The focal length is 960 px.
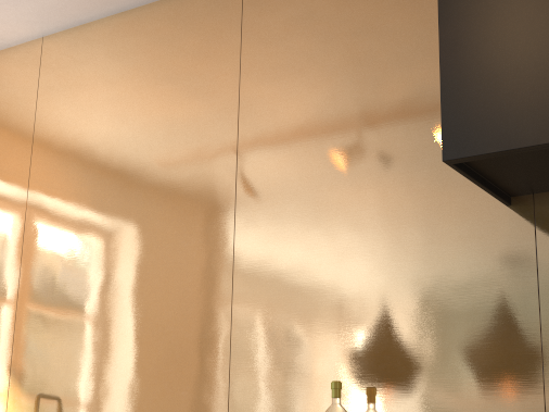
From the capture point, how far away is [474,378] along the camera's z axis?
9.07 ft

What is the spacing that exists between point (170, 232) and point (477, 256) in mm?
1204

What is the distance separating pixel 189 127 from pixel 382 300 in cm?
108

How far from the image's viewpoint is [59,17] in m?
4.05

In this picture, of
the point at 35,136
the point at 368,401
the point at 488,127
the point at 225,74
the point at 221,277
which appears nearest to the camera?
the point at 488,127

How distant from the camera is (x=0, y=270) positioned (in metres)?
4.00

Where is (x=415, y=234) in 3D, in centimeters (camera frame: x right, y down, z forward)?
(44, 9, 299)

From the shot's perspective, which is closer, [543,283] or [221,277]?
[543,283]

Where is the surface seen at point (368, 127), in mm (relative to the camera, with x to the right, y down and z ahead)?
(311, -259, 3177)

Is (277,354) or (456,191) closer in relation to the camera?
(456,191)

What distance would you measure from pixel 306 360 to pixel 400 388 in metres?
0.35

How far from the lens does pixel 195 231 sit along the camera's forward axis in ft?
11.4

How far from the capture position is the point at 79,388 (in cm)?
360

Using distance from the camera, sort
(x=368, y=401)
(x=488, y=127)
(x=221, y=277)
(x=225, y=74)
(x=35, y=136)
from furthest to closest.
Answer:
(x=35, y=136)
(x=225, y=74)
(x=221, y=277)
(x=368, y=401)
(x=488, y=127)

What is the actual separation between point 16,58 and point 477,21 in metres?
2.46

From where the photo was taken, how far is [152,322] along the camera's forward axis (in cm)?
348

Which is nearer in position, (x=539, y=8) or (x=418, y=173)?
(x=539, y=8)

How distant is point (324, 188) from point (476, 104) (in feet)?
2.83

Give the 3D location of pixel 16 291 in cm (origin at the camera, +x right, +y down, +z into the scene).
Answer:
(-105, 35, 391)

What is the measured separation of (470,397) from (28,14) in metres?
2.44

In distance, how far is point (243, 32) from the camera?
358cm

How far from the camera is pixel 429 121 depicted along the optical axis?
306cm

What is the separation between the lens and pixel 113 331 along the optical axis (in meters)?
3.57
